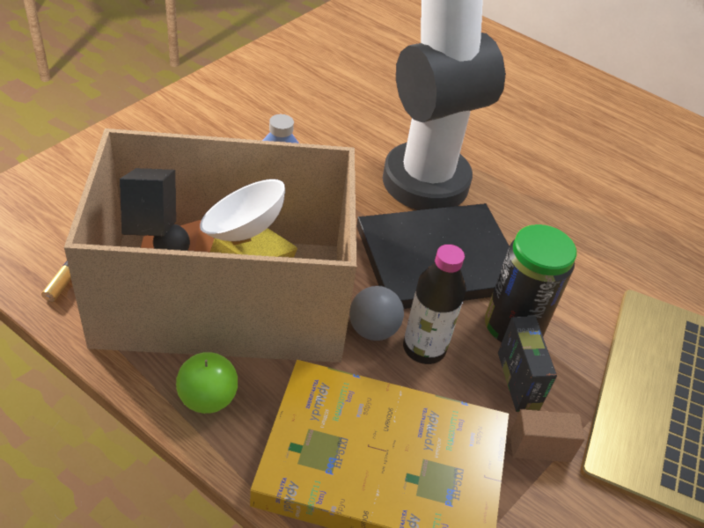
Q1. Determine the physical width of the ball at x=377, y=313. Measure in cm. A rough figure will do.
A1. 6

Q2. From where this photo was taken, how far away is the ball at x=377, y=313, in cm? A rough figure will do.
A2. 92

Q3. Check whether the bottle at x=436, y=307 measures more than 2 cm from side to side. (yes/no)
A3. Yes

